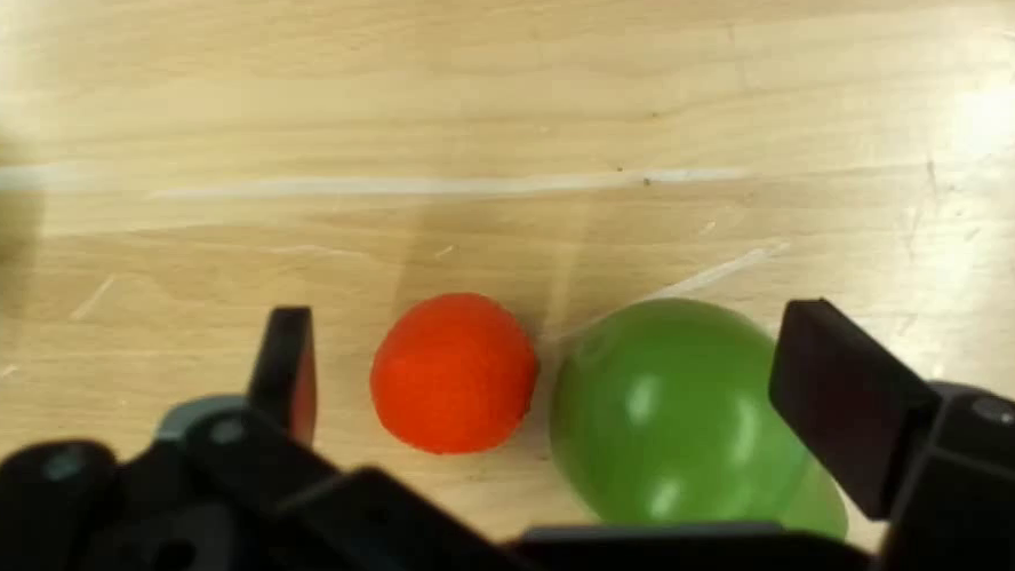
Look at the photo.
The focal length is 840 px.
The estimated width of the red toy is 4.4 cm.
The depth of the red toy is 21.0 cm.
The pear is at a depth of 19.7 cm.
